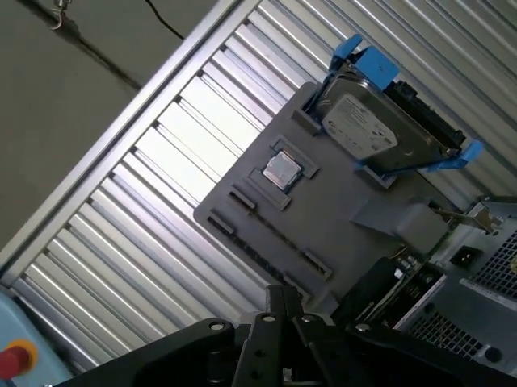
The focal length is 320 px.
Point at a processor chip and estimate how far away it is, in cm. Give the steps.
Location: (283, 169)
Endpoints: (270, 160), (293, 181)
Apparent span = sqrt((293 - 270)^2 + (181 - 160)^2) = 31 px
Real span ≈ 3.5 cm
Depth = focal length * real span / apparent span = 320 * 3.5 / 31 = 36.1 cm
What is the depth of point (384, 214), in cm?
28.6
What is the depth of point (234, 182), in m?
0.360
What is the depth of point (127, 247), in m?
0.372
